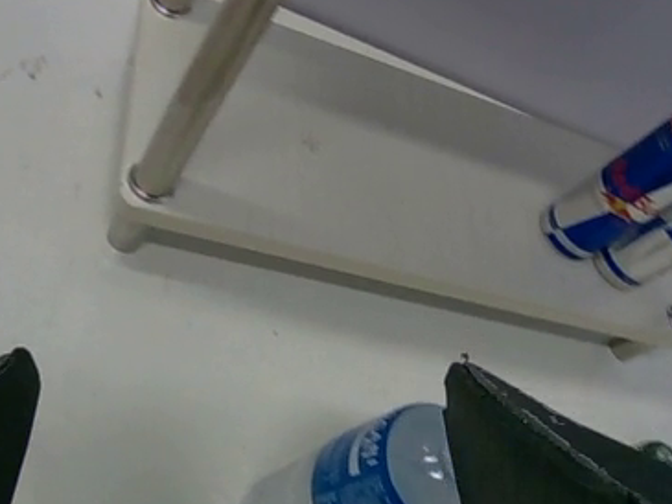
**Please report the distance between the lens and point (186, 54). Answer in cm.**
49.5 centimeters

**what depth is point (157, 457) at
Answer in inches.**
16.4 inches

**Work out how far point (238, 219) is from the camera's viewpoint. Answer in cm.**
44.9 centimeters

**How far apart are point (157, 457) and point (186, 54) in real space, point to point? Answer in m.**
0.270 meters

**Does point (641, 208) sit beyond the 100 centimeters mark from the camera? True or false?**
False

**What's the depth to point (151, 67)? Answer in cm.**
47.4 centimeters

